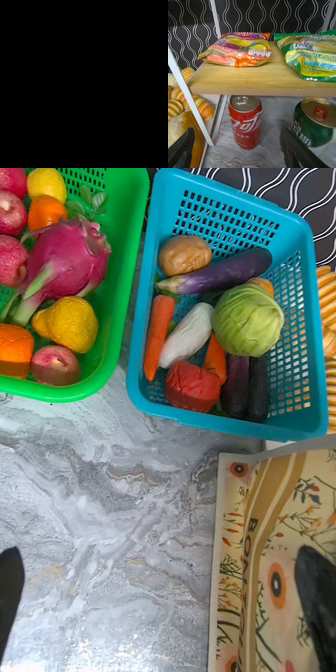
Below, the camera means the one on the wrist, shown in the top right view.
**Question:** How far laterally do the gripper fingers have to travel to be aligned with the green can near (316, 122)? [centimetres]
**Answer:** 11.4 to the right

**Question:** Left or right of the gripper: the white rack leg near (173, 66)?
**Answer:** left

**Question:** What's the straight-line gap from fingertip to the green packet near (332, 58)? [centimetres]
**Answer:** 14.5

